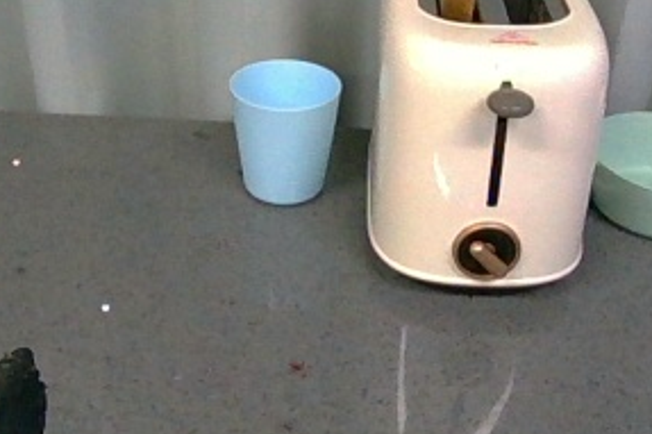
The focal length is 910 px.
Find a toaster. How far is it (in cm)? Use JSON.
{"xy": [494, 101], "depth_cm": 46.7}
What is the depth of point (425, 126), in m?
0.506
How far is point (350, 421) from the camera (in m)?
0.477
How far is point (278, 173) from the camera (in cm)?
64.0
